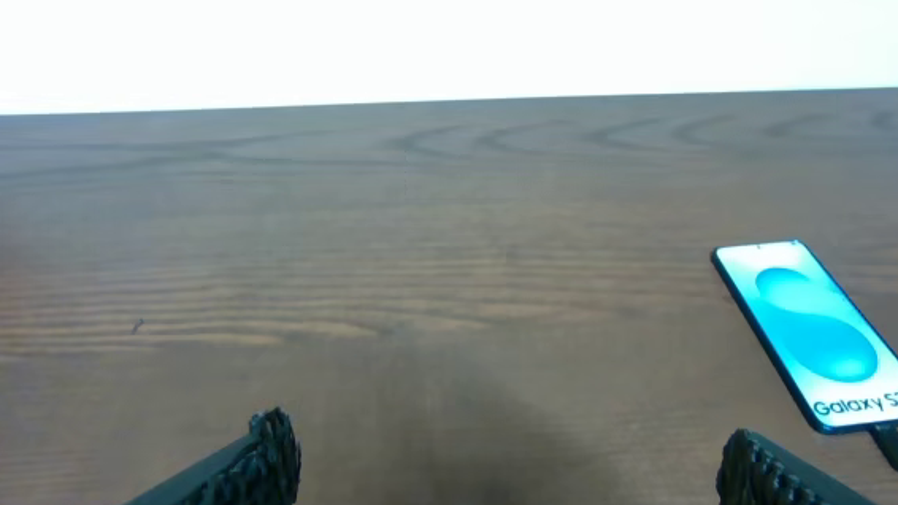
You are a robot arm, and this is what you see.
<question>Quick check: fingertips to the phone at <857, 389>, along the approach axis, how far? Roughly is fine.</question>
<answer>7in.</answer>
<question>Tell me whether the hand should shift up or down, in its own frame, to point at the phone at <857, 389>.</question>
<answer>Down.</answer>
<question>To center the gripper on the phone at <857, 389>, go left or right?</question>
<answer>Right.</answer>
